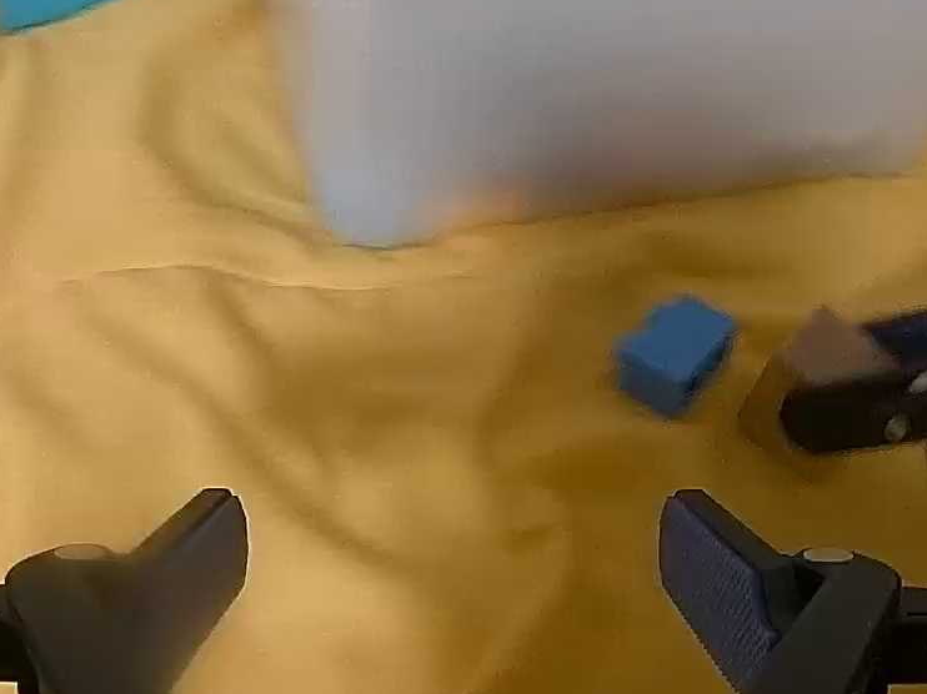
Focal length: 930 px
(1) Which way should a wrist camera swing, left or right, to re-center its view from the brown block located at (821, 352) to the blue block located at (675, 352)?
A) left B) right
Solution: A
(2) A point further along the ray from the brown block located at (821, 352) past the blue block located at (675, 352) lies on which side of the blue block located at (675, 352), right or left?
A) right B) left
Solution: B
